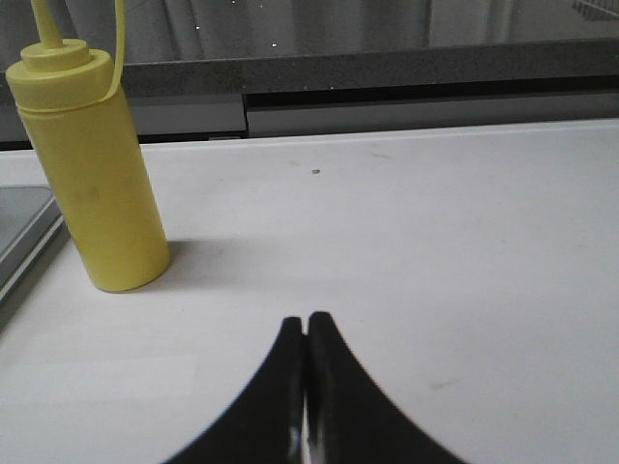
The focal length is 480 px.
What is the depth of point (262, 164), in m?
0.518
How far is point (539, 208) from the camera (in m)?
0.419
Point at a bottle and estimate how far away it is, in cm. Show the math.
Position in the image: (92, 174)
Edge pixels: (64, 39), (111, 291)
Size in the image = √((111 − 64)² + (291 − 39)²) = 256 px
True size ≈ 17.3 cm
Depth = focal length × true size ÷ size in the image = 480 × 17.3 ÷ 256 = 32.4 cm
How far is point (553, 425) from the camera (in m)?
0.252
